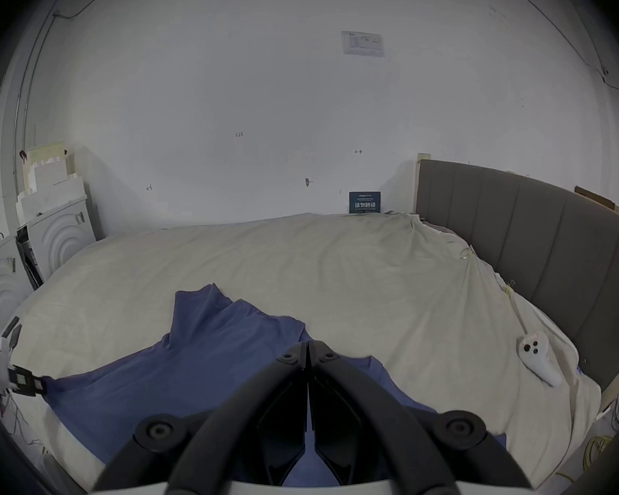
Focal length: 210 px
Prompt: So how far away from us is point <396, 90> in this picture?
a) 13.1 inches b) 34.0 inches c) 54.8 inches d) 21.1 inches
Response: b) 34.0 inches

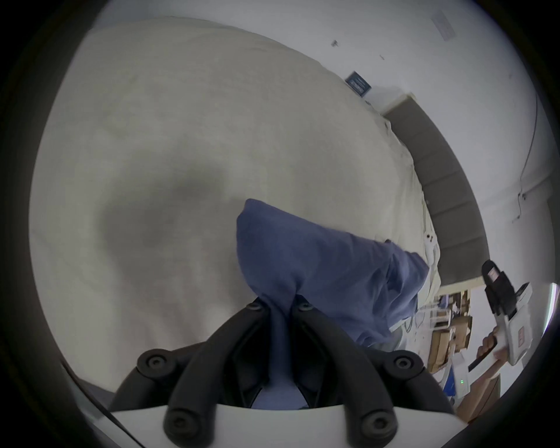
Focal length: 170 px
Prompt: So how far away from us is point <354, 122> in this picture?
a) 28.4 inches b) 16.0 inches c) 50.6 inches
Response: b) 16.0 inches

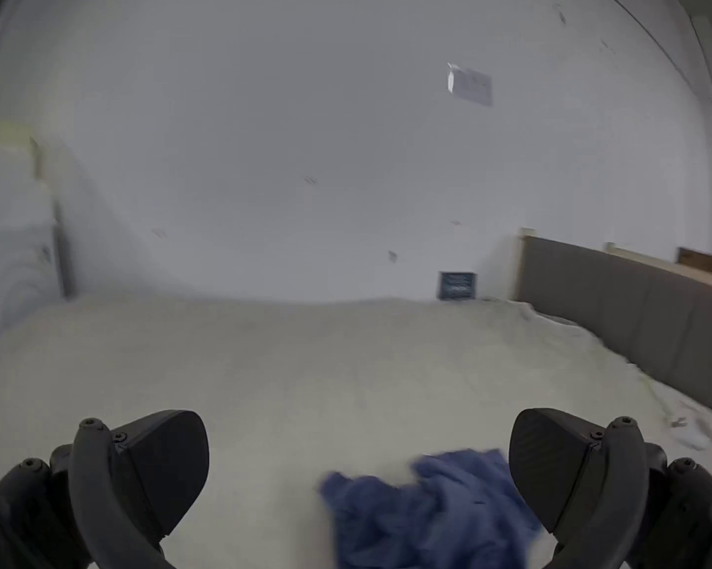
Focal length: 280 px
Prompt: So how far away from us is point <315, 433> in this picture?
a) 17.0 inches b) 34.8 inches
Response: a) 17.0 inches

